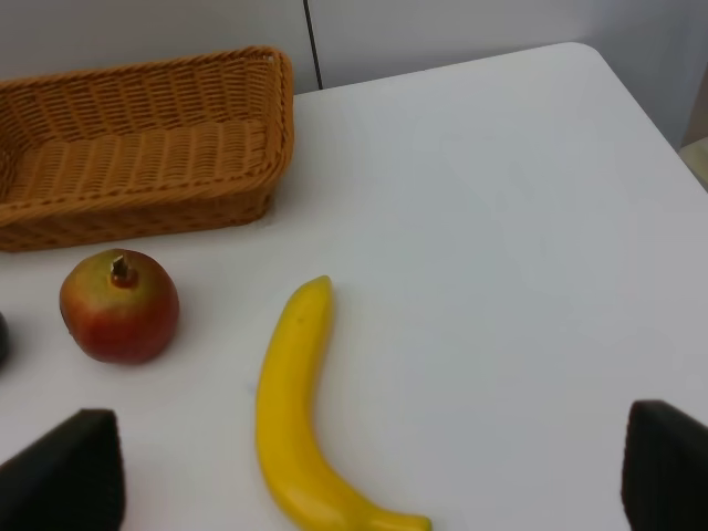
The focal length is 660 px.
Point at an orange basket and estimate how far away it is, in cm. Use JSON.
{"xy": [145, 204], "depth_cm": 47.9}
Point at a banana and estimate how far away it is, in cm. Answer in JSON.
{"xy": [293, 410], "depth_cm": 39.3}
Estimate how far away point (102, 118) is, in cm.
63.1
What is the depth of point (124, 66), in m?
0.61
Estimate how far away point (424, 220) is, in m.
0.52
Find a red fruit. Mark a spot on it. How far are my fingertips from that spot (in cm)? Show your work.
Where the fingertips would meet: at (377, 441), depth ≈ 12.0 cm
Red fruit: at (120, 309), depth ≈ 41.2 cm
Ahead = object depth − fingertip depth = 41.2 − 12.0 = 29.2 cm
Right of the fingertips ≈ -14.7 cm
Down from the fingertips ≈ -0.7 cm
Distance = √(ahead² + right² + down²) = √(29.2² + (-14.7)² + (-0.7)²) = 32.7 cm
